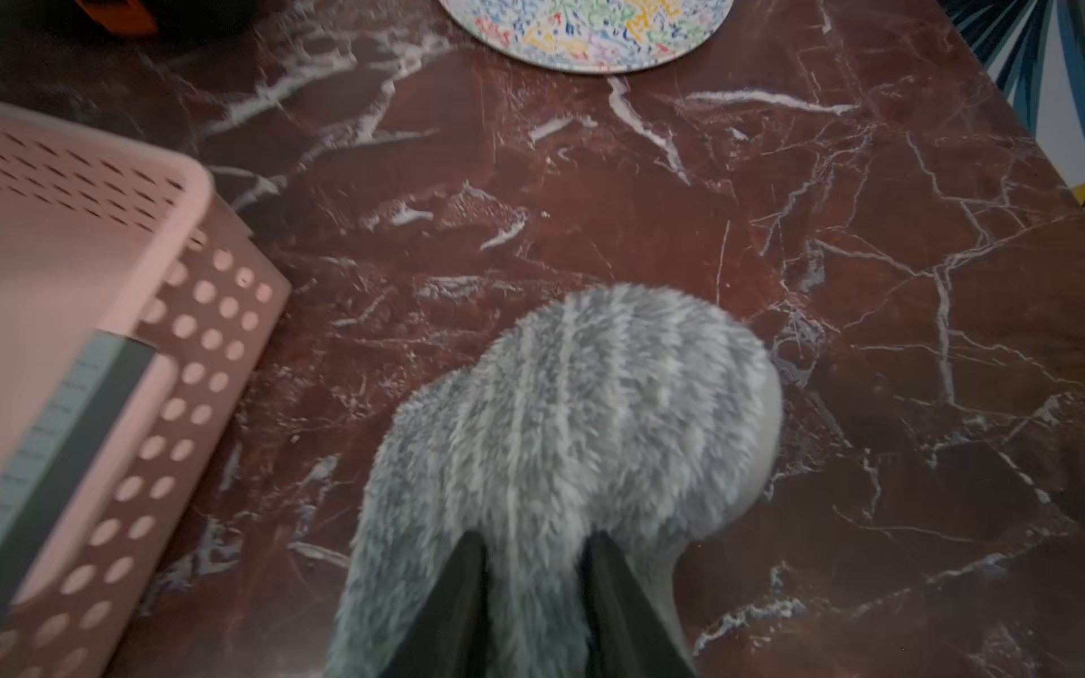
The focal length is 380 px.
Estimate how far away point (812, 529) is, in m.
0.208
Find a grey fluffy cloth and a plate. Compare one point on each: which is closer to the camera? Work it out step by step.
Grey fluffy cloth: at (537, 450), depth ~ 8.6 cm
Plate: at (574, 36), depth ~ 29.1 cm
Depths: 8.6 < 29.1
Answer: grey fluffy cloth
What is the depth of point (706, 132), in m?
0.278
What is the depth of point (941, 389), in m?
0.233
